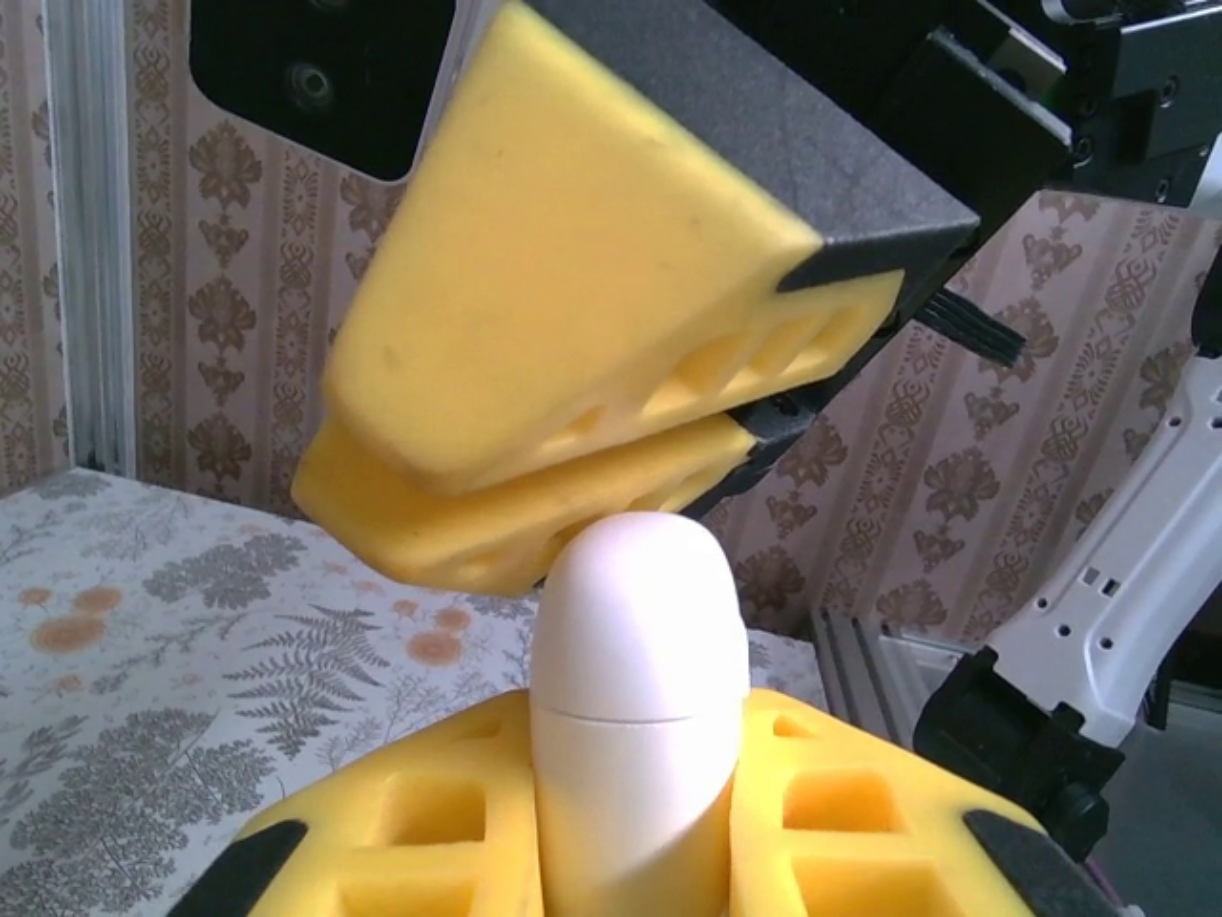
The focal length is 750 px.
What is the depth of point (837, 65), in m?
0.103
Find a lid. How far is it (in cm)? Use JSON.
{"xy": [638, 629], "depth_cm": 6.6}
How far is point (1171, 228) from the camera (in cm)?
58.6
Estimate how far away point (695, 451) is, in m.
0.094
